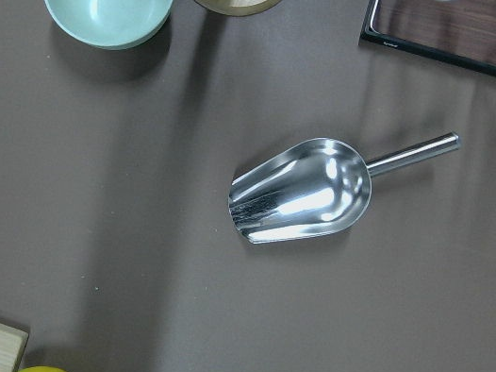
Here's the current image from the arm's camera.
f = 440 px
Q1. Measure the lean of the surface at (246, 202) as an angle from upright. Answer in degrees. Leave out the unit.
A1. 72

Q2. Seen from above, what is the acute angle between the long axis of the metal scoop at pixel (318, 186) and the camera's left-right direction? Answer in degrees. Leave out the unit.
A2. 26

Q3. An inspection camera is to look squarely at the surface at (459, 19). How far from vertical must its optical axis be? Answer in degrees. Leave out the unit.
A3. 1

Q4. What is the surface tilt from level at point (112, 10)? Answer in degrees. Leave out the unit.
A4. 2

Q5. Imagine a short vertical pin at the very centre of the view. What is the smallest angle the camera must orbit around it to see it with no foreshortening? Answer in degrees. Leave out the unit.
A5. 85

